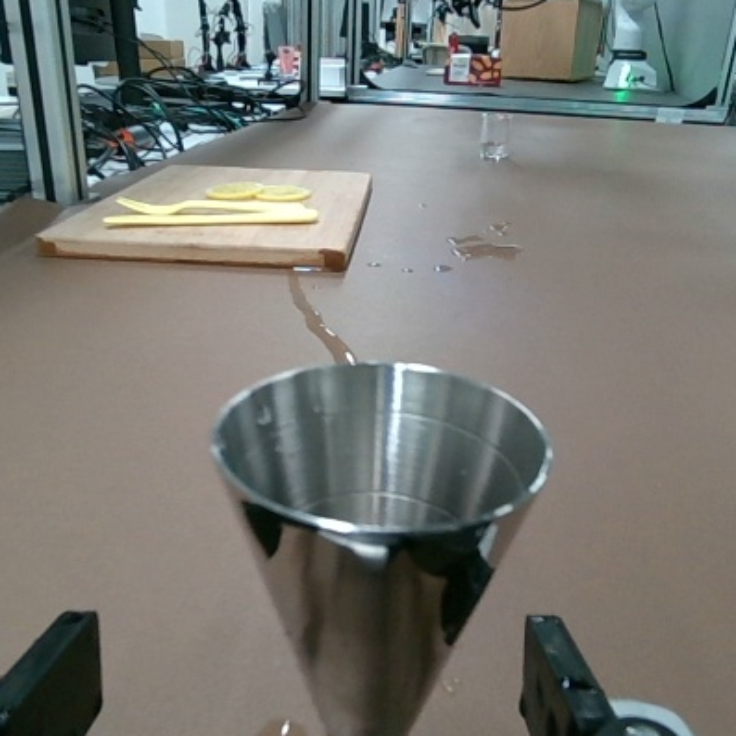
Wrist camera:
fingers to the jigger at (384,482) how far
6.1 centimeters.

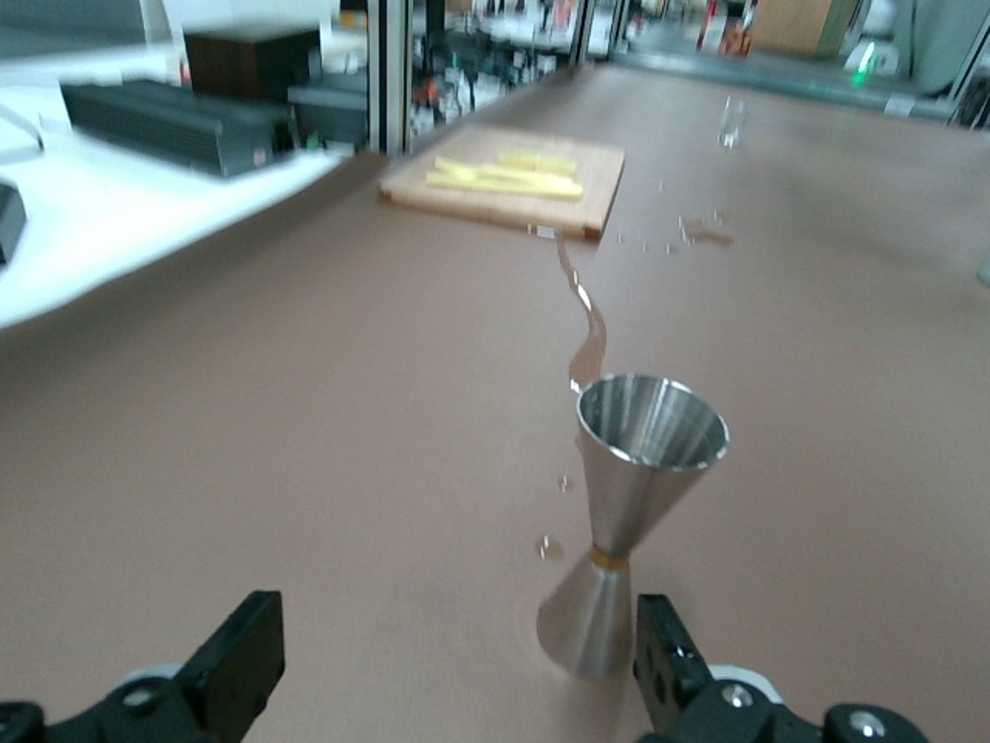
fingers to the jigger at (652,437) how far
8.6 centimeters.

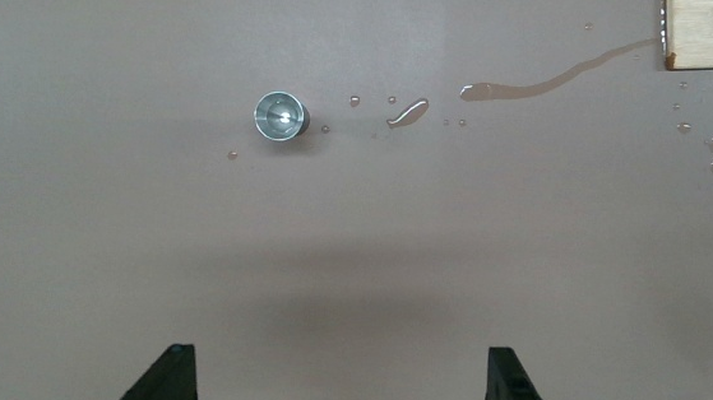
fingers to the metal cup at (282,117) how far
40.6 centimeters.

